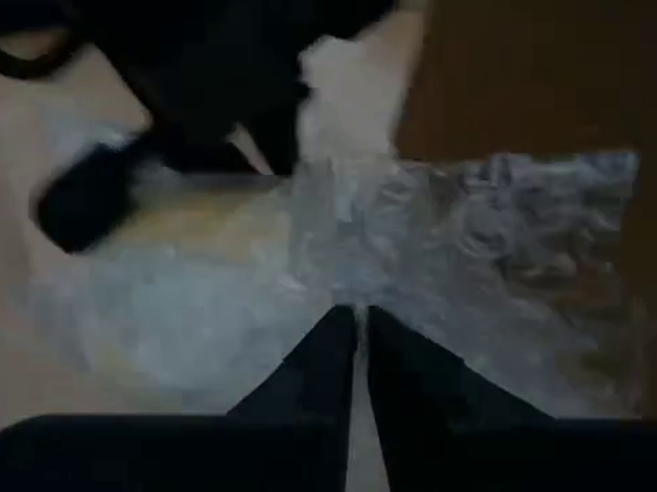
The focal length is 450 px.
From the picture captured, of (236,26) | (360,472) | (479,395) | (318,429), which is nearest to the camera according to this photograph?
(318,429)

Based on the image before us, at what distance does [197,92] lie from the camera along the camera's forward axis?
0.159 m

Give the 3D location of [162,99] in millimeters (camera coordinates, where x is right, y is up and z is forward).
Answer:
(-59, 53, 156)

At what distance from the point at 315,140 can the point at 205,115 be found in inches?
8.55

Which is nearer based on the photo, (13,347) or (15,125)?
(13,347)

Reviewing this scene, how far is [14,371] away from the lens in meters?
0.223

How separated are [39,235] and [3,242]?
2.1 centimetres

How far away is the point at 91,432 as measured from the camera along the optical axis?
0.033 m

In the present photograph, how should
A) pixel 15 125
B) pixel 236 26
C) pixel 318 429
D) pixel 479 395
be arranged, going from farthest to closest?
pixel 15 125
pixel 236 26
pixel 479 395
pixel 318 429

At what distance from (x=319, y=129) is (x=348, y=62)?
0.111m

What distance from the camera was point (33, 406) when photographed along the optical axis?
8.37 inches

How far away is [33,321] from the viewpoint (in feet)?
0.791

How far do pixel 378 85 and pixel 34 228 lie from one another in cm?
31.7

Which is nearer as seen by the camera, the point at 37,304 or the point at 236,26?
the point at 236,26

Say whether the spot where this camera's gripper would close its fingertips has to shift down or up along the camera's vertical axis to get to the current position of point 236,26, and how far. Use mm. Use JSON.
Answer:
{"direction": "up", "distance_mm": 96}

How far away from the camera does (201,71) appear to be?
0.514 feet

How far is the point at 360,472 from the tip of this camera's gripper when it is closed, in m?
0.142

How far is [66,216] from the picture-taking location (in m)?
0.192

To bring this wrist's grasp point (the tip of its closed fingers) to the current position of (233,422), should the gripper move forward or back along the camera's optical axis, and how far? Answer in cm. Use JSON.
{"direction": "back", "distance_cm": 7.5}

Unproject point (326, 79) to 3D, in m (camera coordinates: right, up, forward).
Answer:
(-0.002, 0.159, 0.424)

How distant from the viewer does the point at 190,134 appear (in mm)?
163

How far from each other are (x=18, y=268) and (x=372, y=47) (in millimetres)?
384

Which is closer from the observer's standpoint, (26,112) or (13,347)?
(13,347)

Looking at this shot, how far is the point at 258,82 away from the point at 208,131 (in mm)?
26

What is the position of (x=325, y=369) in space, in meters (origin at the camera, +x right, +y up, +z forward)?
(-0.001, -0.020, 0.070)

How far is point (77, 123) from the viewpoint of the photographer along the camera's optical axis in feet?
1.159

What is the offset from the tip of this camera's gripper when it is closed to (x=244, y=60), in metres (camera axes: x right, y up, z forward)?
(-0.038, 0.086, 0.051)
